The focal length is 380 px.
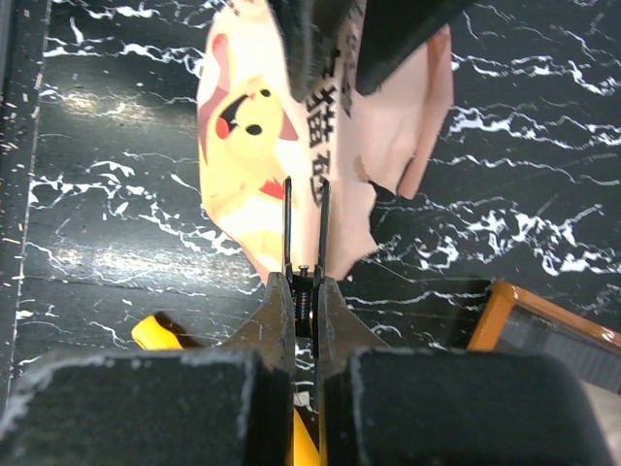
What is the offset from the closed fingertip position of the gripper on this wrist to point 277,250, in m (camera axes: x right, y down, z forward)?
(-0.019, -0.011, 0.069)

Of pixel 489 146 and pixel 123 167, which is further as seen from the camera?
pixel 489 146

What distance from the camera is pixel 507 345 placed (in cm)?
37.8

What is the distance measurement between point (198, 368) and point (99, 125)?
365 mm

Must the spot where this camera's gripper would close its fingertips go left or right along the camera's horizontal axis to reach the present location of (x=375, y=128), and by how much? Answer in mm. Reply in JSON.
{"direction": "right", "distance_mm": 42}

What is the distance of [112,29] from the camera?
1.089 feet

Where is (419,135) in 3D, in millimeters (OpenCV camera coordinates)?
(71, -69, 257)

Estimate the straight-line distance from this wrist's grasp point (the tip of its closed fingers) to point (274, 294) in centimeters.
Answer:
3.0

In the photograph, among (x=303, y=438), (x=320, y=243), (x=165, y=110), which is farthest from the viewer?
(x=165, y=110)

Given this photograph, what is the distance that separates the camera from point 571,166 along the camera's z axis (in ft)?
1.27

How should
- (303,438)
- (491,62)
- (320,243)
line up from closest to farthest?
(320,243)
(303,438)
(491,62)

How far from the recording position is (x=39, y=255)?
328 millimetres

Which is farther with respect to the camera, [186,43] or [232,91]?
[186,43]

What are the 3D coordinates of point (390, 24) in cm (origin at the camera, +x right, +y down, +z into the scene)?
(3.3, -9.2, 16.3)

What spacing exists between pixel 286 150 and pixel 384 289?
7.56 inches

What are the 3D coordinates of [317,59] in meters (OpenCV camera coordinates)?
(0.001, -0.073, 0.156)

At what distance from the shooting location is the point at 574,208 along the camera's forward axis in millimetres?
387

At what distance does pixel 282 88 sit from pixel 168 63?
0.17 meters

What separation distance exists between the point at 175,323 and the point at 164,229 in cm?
8.5

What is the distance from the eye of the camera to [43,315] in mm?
329

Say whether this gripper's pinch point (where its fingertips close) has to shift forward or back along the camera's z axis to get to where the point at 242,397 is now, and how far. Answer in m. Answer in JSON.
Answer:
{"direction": "back", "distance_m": 0.106}

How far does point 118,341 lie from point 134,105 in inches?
8.28

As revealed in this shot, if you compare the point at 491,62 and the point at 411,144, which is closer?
the point at 411,144

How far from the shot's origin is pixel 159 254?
33.9cm

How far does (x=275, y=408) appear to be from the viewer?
0.06 meters

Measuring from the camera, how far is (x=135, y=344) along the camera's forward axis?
0.34 meters

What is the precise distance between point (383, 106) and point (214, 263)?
20.0 centimetres
